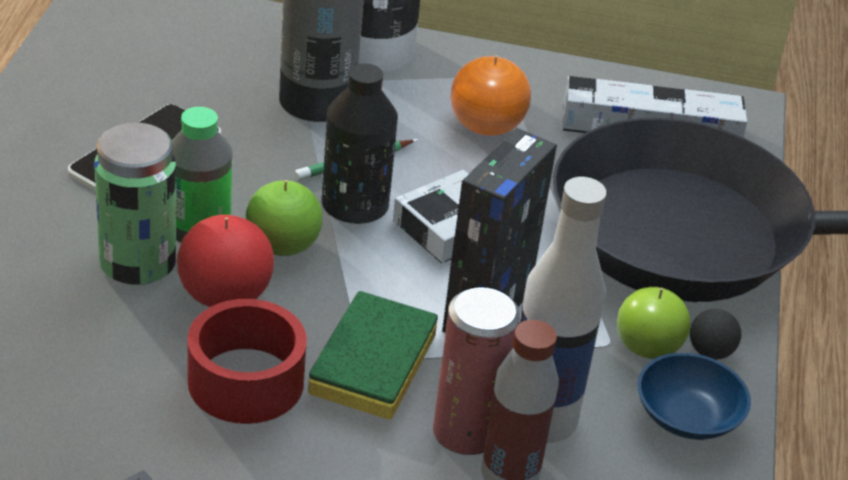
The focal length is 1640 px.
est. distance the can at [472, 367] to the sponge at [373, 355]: 0.13 metres
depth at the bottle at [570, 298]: 1.21 metres
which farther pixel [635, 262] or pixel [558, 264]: pixel [635, 262]
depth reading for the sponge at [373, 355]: 1.32 metres
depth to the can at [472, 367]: 1.22 metres
